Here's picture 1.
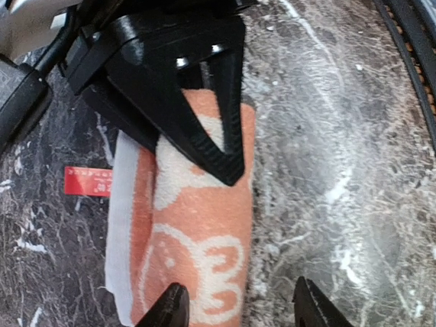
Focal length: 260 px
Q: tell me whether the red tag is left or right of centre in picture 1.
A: left
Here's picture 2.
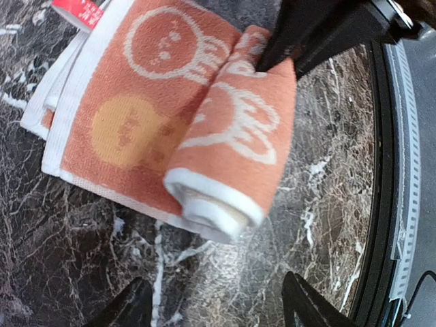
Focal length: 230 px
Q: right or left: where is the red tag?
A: left
